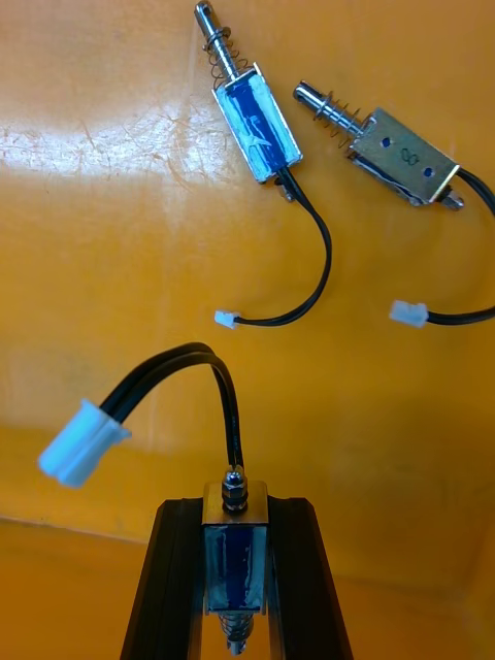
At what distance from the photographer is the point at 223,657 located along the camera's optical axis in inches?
5.75

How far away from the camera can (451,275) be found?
0.142 metres

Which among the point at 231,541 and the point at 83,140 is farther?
the point at 83,140

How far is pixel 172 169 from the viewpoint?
138mm

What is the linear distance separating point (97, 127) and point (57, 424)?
118 millimetres

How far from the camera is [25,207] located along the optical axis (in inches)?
5.66

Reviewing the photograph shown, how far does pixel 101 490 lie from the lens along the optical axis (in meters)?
0.180

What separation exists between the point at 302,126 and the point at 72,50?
0.255 ft

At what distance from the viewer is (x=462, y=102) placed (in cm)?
12.6

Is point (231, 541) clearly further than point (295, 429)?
No

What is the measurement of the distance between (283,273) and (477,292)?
2.74 inches

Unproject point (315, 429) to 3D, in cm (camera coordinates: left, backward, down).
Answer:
(-3.1, -16.4, 4.4)

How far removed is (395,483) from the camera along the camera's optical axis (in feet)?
0.557

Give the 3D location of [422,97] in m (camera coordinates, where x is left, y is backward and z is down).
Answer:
(-0.058, -0.126, -0.070)

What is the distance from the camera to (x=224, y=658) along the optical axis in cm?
14.6

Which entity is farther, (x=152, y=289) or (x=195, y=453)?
(x=195, y=453)

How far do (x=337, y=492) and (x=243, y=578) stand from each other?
88 millimetres
